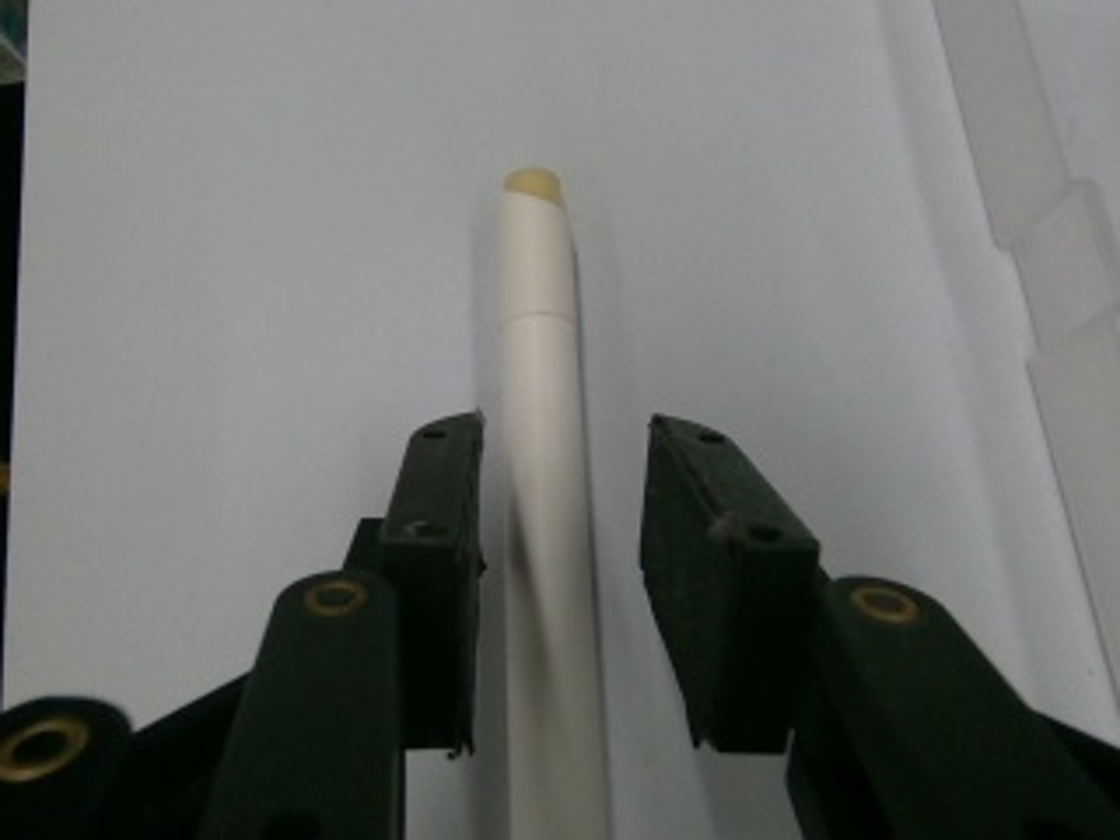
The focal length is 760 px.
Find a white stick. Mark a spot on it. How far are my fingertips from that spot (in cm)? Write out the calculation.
Where the fingertips would meet: at (548, 478), depth ≈ 11.2 cm
White stick: at (558, 775), depth ≈ 10.0 cm
Ahead = object depth - fingertip depth = 10.0 - 11.2 = -1.2 cm
Right of the fingertips ≈ 0.0 cm
Down from the fingertips ≈ 3.9 cm
Total distance = √(ahead² + right² + down²) = √((-1.2)² + 0.0² + 3.9²) = 4.1 cm
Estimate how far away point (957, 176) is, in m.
0.141
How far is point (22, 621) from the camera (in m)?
0.117
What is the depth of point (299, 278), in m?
0.135
